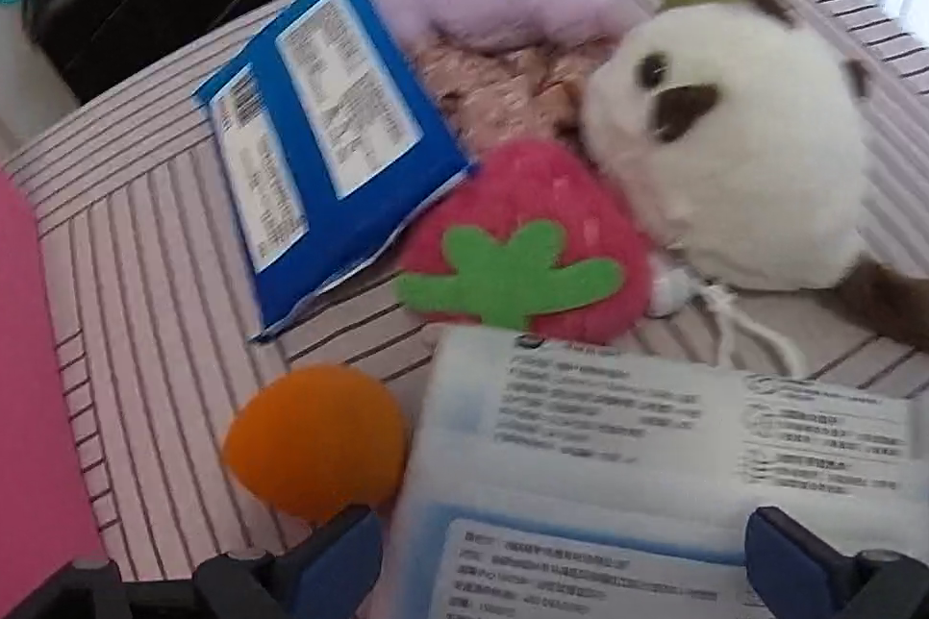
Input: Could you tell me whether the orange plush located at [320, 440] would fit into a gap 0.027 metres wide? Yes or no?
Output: no
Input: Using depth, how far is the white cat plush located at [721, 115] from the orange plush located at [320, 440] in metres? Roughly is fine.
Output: ~0.12 metres
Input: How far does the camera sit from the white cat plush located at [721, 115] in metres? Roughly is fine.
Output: ~0.16 metres
